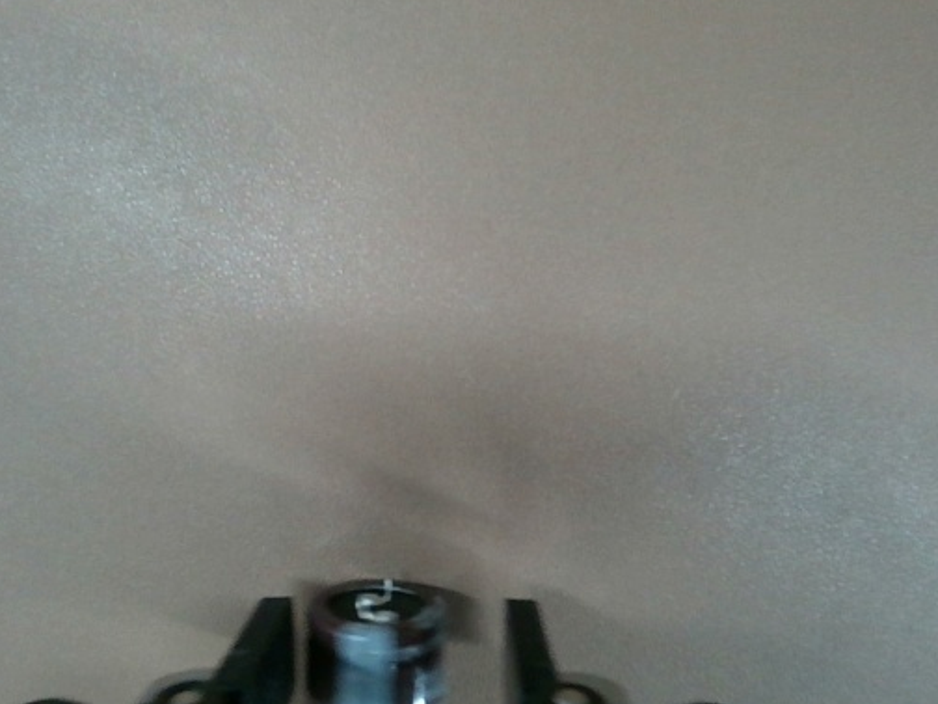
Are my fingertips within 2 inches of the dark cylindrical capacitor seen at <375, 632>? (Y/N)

Y.

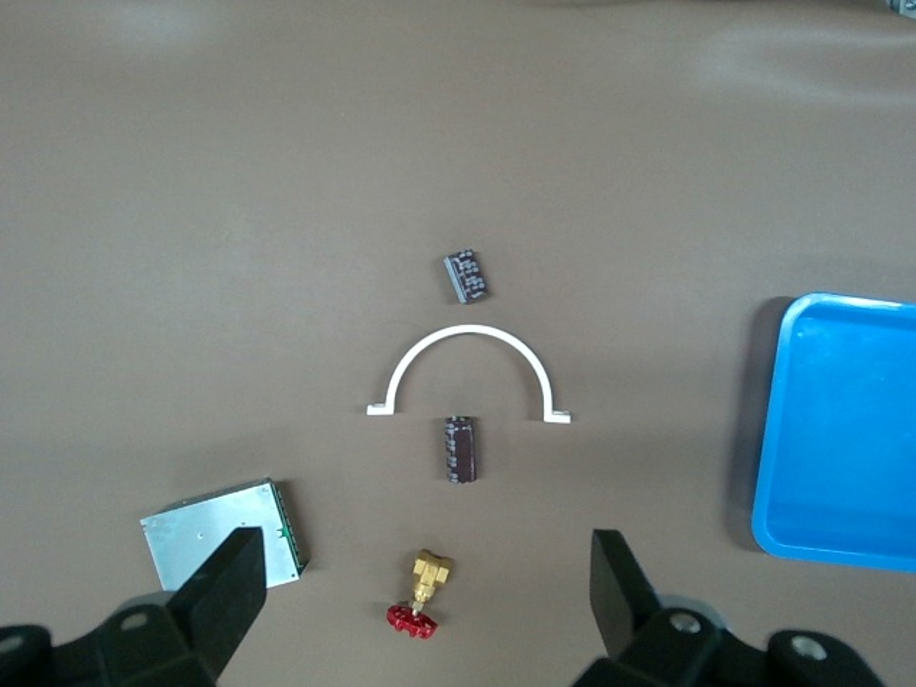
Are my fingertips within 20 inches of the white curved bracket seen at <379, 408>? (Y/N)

Y.

